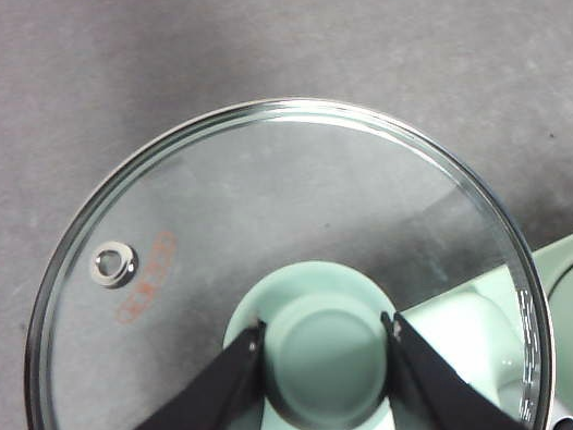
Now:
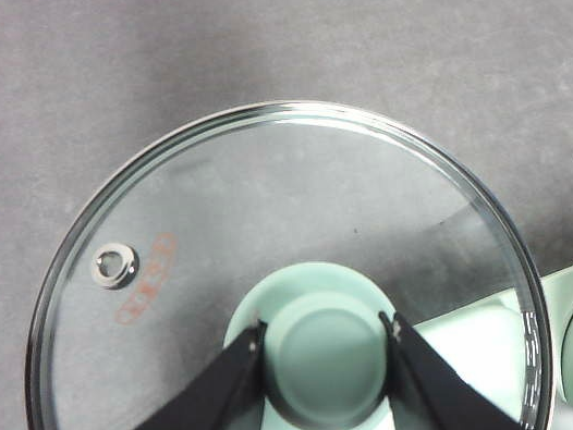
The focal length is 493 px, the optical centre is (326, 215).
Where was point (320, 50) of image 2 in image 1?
[280, 44]
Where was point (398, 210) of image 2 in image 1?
[369, 202]
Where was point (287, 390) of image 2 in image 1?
moved
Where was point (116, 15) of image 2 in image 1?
[68, 23]
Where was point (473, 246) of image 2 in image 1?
[447, 233]
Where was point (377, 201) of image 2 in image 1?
[347, 194]
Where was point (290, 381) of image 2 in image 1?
moved
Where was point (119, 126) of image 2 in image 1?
[77, 137]
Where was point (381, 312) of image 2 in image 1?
on the gripper
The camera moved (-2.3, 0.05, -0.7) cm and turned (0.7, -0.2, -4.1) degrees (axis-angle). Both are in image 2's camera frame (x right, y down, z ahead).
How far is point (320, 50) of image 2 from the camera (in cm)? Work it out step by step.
Match in image 1: (280, 44)
Lens distortion: small
Corrected for the turn = (280, 44) rotated by (-0.7, 0.2, 4.1) degrees = (294, 48)
Disparity in x = 294 - 320 = -26 px
Pixels from centre = 294 - 326 = -32 px
Depth = (focal length × move right - pixels from centre × move ahead) / disparity = (493 × (-2.3) - (-32) × (-0.7)) / (-26) = (-1133.9 - 22.4) / (-26) = -1156.3 / (-26) = 44.5 cm
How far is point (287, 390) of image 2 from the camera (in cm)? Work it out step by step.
Match in image 1: it moved, so can't triangulate
Estimated depth ≈ 10.4 cm
